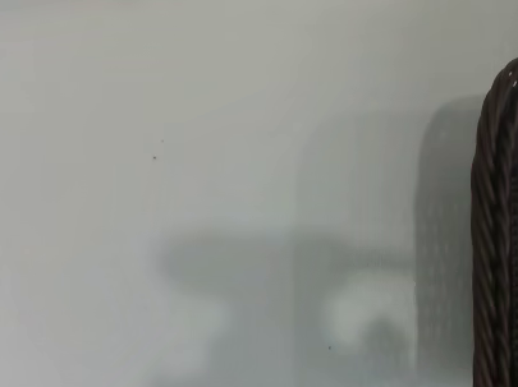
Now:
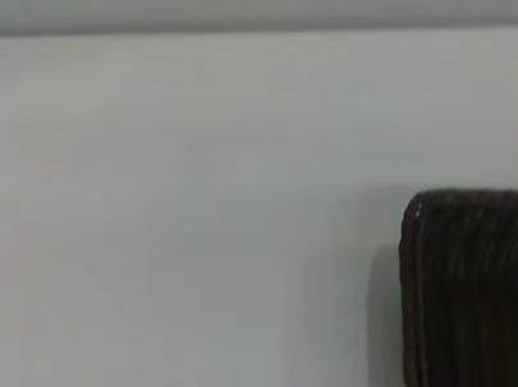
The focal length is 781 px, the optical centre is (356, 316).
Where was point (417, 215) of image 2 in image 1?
[508, 105]
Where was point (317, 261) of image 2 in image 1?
[339, 135]
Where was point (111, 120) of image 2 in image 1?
out of view
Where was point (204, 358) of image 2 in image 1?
[173, 307]
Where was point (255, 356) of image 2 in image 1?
[249, 301]
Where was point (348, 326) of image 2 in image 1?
[387, 244]
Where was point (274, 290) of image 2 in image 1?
[272, 190]
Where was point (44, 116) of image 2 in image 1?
out of view
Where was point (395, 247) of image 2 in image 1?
[463, 102]
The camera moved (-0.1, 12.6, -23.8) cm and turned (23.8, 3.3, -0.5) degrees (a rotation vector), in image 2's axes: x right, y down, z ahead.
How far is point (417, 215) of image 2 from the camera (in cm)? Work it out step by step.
Match in image 1: (508, 105)
Lens distortion: small
Without the rotation = (508, 105) rotated by (-23.8, -3.3, 0.5) degrees = (459, 437)
Disparity in y = 437 - 215 = 222 px
Pixels from centre = 437 - 316 = 121 px
Depth = (focal length * move down - pixels from centre * move ahead) / disparity = (781 * 12.6 - 121 * (-23.8)) / 222 = (9840.6 - (-2879.8)) / 222 = 12720.4 / 222 = 57.3 cm
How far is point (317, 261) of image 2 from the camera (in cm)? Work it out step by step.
Match in image 1: (339, 135)
Lens distortion: small
Without the rotation = (339, 135) rotated by (-23.8, -3.3, 0.5) degrees = (294, 464)
Disparity in y = 464 - 261 = 203 px
Pixels from centre = 464 - 316 = 148 px
Depth = (focal length * move down - pixels from centre * move ahead) / disparity = (781 * 12.6 - 148 * (-23.8)) / 203 = (9840.6 - (-3522.4)) / 203 = 13363 / 203 = 65.8 cm
